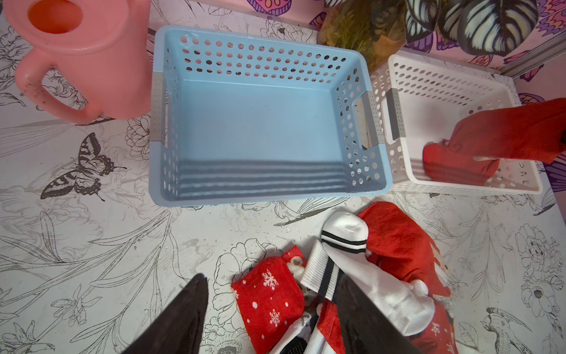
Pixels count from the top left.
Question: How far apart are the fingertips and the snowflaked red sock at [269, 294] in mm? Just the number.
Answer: 182

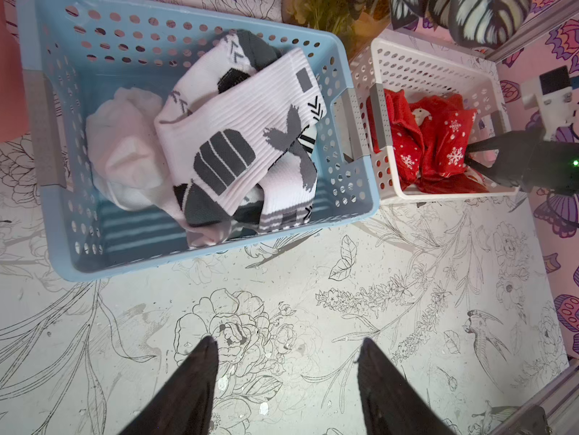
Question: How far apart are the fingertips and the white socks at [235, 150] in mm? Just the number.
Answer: 176

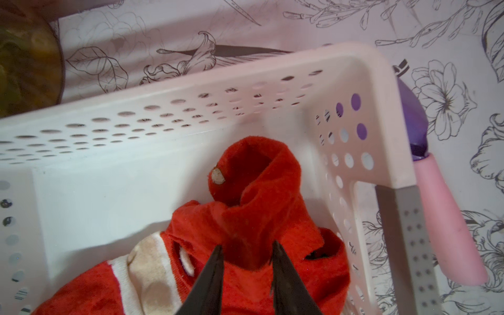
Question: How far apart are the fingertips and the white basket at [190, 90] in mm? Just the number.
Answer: 85

